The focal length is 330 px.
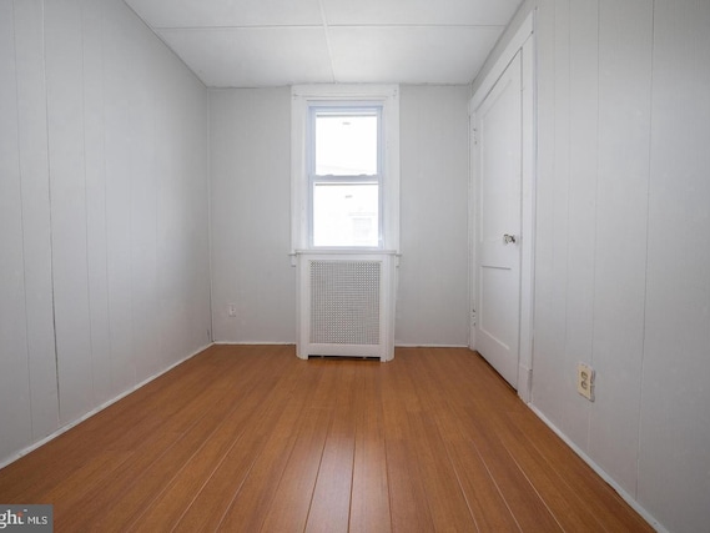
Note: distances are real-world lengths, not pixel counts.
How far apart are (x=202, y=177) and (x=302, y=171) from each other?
33.6 inches

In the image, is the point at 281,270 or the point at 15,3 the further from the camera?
the point at 281,270

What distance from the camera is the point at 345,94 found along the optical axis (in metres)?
2.92

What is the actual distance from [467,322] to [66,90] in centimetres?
296

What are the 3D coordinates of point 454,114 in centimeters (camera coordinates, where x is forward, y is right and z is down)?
(286, 87, -132)

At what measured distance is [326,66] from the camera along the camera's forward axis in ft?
8.71

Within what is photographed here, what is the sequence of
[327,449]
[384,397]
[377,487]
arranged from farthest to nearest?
[384,397] → [327,449] → [377,487]

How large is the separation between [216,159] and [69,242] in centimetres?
165

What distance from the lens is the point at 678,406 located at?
0.87 metres

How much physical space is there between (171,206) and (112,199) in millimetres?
578

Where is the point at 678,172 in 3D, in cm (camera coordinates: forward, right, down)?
(87, 88, -25)

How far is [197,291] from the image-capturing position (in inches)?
111

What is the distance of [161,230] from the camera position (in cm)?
234

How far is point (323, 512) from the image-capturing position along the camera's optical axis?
1016 mm

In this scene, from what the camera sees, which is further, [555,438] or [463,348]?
[463,348]

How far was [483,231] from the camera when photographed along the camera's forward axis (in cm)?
255

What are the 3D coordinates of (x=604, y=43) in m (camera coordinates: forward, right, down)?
(1.17, 0.90, -0.80)

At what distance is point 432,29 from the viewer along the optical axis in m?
2.18

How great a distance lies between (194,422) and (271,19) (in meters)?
2.39

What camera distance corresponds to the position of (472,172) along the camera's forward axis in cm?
280

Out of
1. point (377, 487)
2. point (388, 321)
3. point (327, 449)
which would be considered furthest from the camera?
point (388, 321)

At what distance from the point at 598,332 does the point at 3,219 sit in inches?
89.4
